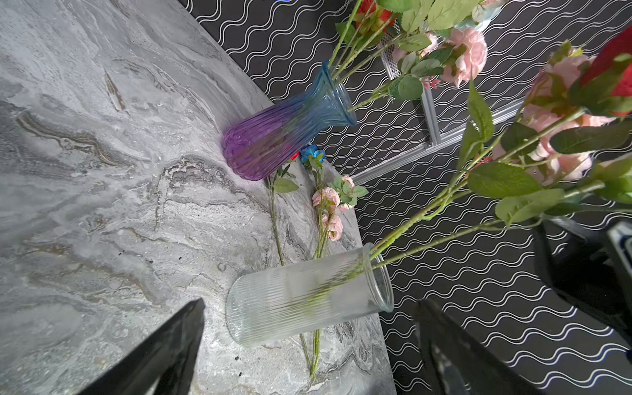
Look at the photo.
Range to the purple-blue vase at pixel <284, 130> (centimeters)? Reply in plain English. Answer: Estimated at 35.0 cm.
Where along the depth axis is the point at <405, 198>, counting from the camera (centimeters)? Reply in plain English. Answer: Approximately 89.7 cm.
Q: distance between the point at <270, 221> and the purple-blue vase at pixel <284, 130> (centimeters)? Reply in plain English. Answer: Approximately 17.3 cm.
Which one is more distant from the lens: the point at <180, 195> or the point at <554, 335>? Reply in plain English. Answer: That's the point at <554, 335>.
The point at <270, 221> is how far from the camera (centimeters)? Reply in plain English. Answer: I'd say 43.4 cm.
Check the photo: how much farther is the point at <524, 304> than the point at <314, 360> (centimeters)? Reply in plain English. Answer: The point at <524, 304> is farther by 19.9 cm.
